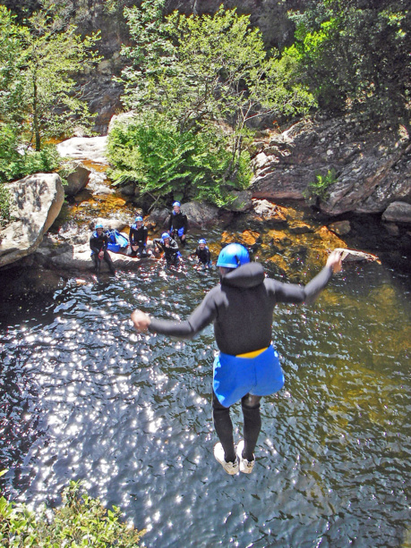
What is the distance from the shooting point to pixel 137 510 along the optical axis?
252 inches

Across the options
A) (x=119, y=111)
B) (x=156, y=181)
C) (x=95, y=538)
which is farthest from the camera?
(x=119, y=111)

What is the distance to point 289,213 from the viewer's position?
55.6 feet

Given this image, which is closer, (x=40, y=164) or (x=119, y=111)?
(x=40, y=164)

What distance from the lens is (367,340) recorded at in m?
10.4

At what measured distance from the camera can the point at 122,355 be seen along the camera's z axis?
947 cm

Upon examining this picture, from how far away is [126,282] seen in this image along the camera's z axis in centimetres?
1243

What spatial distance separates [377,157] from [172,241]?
966 centimetres

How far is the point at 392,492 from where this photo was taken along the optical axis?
6.91 meters

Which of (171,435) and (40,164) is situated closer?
(171,435)

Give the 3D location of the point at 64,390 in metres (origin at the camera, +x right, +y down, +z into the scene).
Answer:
(-2.99, 2.46, 8.54)

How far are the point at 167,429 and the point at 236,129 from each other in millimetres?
13776

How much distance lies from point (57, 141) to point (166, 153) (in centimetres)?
862

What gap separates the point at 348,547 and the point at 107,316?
7314 mm

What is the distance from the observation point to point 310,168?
17766 millimetres

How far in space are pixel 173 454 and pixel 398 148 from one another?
1530cm

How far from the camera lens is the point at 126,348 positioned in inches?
382

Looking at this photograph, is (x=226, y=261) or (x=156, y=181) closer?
(x=226, y=261)

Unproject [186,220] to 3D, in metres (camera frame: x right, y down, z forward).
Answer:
(-0.68, -1.95, 14.66)

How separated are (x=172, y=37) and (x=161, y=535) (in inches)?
909

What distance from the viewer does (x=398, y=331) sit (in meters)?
10.9

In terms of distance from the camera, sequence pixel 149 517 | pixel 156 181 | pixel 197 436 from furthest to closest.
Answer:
pixel 156 181 > pixel 197 436 > pixel 149 517

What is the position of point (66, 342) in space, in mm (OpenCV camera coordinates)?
(-3384, 1681, 9852)
